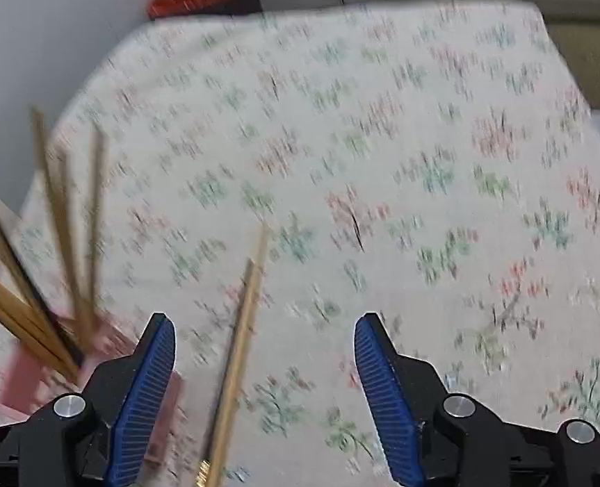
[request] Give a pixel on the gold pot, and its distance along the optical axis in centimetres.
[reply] Can't see any gold pot
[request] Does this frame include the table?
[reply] Yes
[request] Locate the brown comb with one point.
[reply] Not in frame
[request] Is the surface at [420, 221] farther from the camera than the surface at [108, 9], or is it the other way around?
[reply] surface at [108, 9]
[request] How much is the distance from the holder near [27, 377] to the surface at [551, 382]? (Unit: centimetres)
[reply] 33
